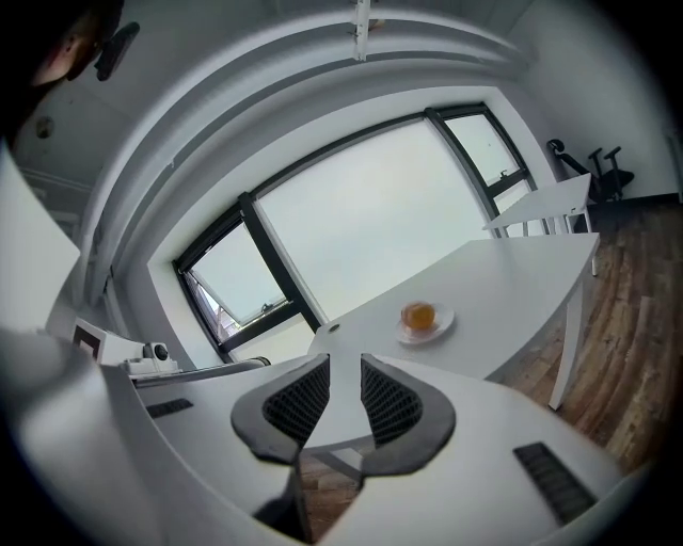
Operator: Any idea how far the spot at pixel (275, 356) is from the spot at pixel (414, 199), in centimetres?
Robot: 160.4 centimetres
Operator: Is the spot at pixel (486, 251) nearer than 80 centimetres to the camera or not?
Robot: yes
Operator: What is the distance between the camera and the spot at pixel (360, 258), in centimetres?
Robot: Roughly 110.7 centimetres.
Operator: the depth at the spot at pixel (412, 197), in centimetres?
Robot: Roughly 107.2 centimetres.
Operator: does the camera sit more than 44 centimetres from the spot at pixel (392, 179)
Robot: yes
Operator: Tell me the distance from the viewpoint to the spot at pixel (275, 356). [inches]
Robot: Around 44.9 inches.
